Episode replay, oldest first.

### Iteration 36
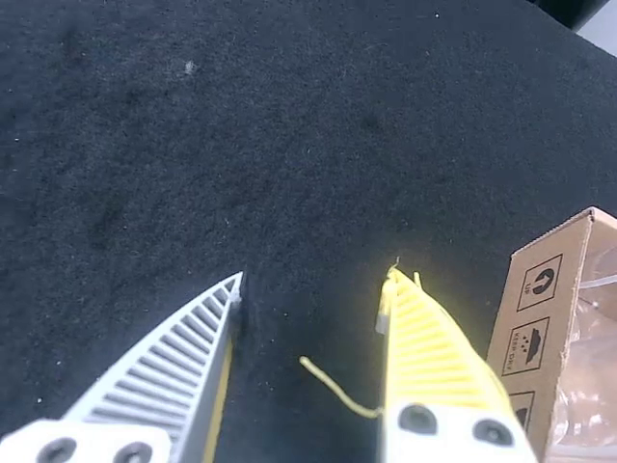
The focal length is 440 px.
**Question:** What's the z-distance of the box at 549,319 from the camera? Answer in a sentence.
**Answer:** The depth is 17.6 centimeters.

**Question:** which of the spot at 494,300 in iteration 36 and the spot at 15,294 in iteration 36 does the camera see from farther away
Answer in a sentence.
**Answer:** The spot at 494,300 in iteration 36 sits farther back.

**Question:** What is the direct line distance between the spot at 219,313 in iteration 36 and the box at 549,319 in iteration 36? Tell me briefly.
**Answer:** approx 13.7 centimeters


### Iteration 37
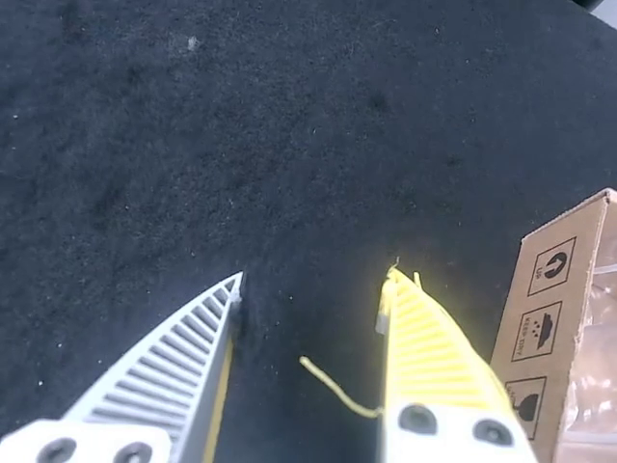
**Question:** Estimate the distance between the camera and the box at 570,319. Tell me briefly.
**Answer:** Maybe 16.1 centimeters.

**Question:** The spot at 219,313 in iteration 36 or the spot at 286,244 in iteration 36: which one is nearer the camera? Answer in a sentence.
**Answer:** The spot at 219,313 in iteration 36 is the nearer one.

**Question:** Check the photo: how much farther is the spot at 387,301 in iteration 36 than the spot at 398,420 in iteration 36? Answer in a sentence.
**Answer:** The gap is 4.7 centimeters.

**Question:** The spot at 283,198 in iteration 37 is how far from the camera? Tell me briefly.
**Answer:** 20.9 centimeters or so.

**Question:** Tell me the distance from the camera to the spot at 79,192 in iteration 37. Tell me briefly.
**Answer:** About 18.9 centimeters from the camera.

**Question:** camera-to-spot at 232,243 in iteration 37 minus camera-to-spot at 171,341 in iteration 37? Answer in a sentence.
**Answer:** It's 9.2 centimeters deeper.

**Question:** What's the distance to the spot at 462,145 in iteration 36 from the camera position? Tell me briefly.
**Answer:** Somewhere near 26.3 centimeters.

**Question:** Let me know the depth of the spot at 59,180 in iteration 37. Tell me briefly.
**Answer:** Depth: 18.9 centimeters.

